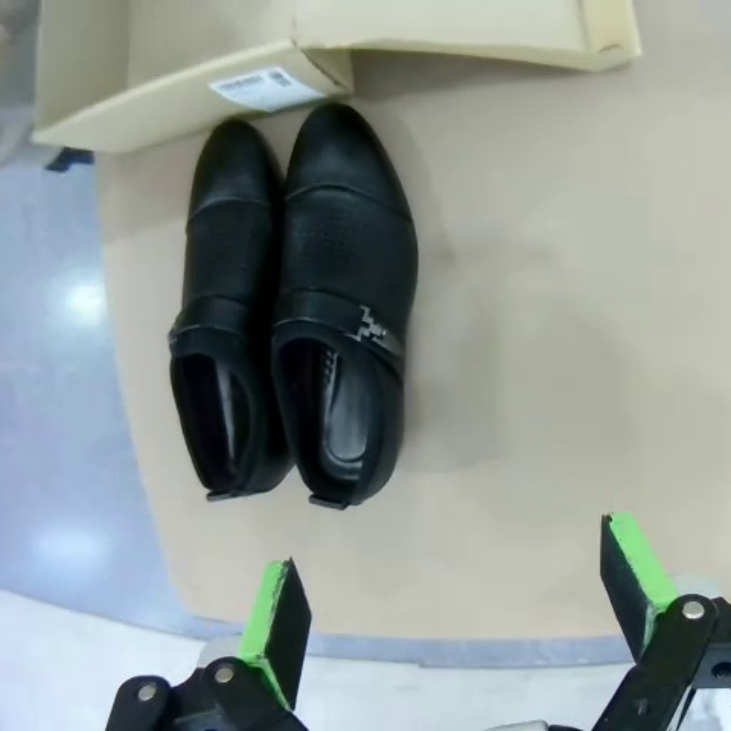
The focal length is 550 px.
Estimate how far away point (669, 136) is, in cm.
34.5
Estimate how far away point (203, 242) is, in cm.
36.8
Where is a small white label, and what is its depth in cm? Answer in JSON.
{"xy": [270, 90], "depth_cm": 32.9}
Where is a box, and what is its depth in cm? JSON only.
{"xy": [137, 75], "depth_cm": 40.3}
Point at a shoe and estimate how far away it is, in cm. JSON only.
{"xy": [347, 288], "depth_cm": 34.7}
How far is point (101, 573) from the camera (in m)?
1.779
